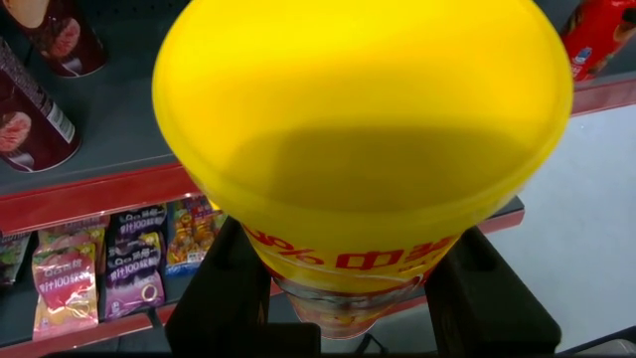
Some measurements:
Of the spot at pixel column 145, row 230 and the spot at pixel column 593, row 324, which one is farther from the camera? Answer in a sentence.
The spot at pixel column 593, row 324 is further away.

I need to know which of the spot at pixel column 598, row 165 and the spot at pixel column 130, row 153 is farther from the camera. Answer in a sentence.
The spot at pixel column 598, row 165 lies farther out.

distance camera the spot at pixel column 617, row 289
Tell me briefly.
Looks like 1234 millimetres.

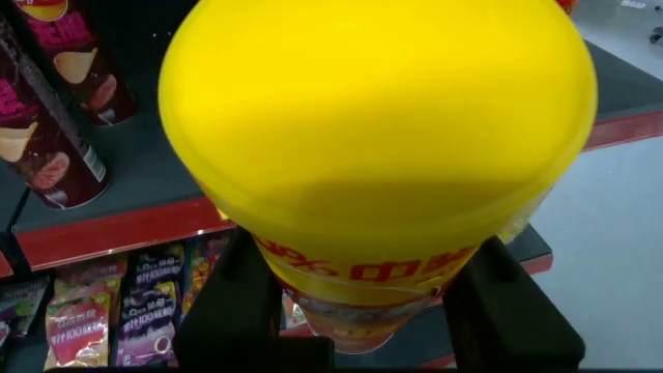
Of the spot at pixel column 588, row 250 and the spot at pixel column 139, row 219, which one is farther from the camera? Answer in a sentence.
The spot at pixel column 588, row 250 is further away.

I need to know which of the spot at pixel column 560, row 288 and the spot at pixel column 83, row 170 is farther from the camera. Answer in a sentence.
The spot at pixel column 560, row 288 lies farther out.

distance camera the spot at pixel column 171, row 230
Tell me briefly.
Looks like 352 millimetres.

